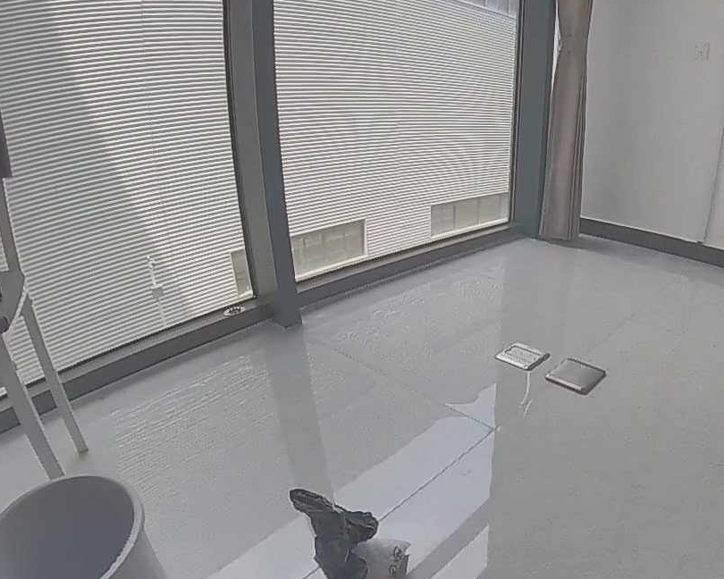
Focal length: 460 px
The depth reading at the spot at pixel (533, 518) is sixty-seven centimetres.
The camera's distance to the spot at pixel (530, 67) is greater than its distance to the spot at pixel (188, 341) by seventy-one centimetres.
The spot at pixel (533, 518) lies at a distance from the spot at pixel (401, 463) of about twenty-eight centimetres.
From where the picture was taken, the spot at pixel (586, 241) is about two hundred twenty-seven centimetres away.
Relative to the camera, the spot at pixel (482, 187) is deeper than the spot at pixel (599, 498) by one hundred fifty-four centimetres.
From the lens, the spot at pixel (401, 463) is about eighty-five centimetres away.
